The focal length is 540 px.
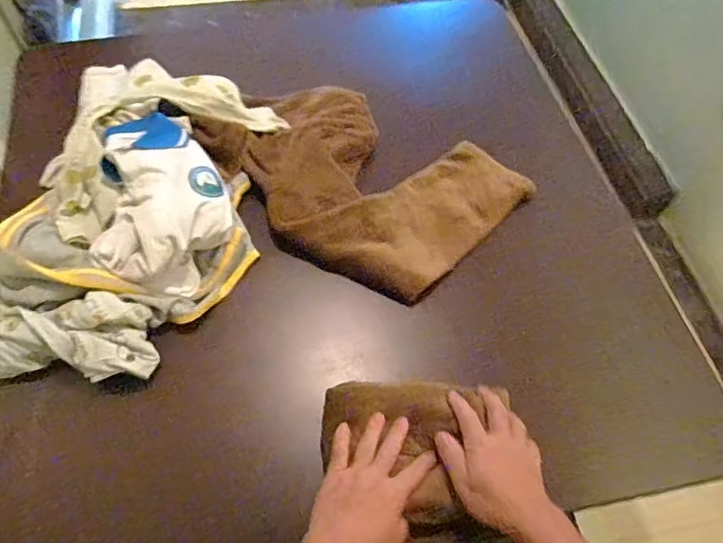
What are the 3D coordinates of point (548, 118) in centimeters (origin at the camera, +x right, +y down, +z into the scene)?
(36.8, -30.4, 109.7)

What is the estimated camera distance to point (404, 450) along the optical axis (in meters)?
0.630

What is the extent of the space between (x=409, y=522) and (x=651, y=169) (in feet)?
4.002

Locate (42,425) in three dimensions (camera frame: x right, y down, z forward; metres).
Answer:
(-0.424, 0.205, 0.683)

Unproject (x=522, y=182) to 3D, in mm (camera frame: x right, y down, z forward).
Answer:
(249, -138, 858)

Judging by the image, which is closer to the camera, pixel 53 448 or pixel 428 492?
pixel 428 492

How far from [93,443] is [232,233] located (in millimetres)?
353

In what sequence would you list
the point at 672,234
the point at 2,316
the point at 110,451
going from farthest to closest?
the point at 672,234, the point at 110,451, the point at 2,316

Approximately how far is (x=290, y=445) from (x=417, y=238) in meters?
0.479

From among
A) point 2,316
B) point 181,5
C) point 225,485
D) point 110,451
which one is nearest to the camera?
point 2,316

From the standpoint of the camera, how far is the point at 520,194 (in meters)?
0.855

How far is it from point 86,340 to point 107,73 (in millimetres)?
488

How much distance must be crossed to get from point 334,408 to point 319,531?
15.6 cm

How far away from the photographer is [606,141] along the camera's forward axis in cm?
154.0

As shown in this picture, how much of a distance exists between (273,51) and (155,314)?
1.387m

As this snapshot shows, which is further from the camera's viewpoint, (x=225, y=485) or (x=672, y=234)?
(x=672, y=234)

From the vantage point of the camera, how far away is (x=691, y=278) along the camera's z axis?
1410 mm

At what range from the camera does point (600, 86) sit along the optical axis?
61.01 inches

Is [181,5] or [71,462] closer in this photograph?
[71,462]

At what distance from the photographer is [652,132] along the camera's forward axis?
137.6 cm

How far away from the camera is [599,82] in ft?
5.049

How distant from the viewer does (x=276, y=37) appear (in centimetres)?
179.0

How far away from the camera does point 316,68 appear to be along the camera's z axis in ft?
5.803
